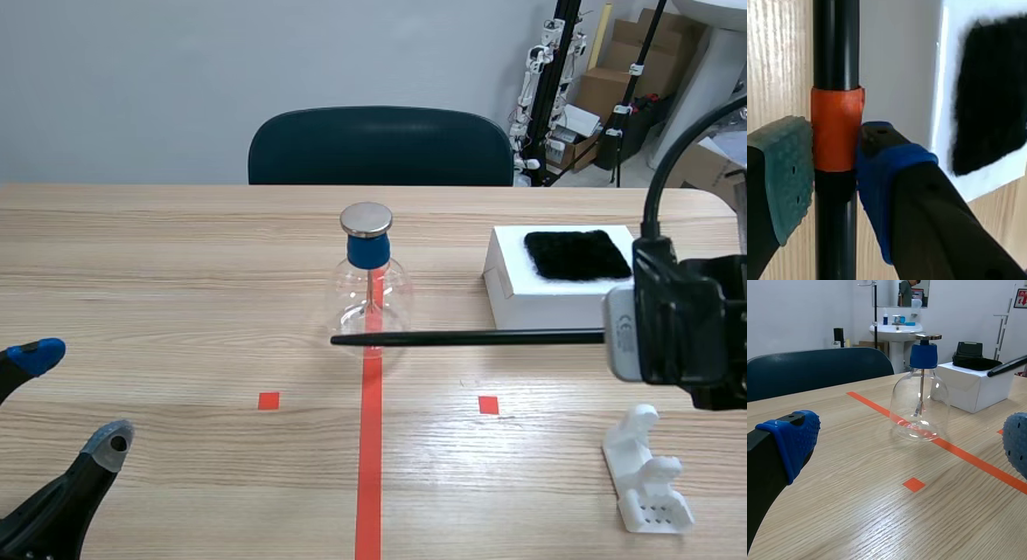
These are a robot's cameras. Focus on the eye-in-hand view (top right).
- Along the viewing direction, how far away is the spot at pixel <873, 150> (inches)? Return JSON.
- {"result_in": 4.0}
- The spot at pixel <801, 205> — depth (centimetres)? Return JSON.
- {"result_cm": 11.5}
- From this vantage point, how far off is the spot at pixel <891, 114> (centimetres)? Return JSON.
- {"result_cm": 27.7}
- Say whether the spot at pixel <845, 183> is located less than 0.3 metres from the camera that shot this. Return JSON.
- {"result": true}
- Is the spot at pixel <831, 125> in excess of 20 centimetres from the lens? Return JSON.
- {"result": false}
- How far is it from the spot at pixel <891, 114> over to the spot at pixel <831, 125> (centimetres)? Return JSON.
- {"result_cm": 16.7}
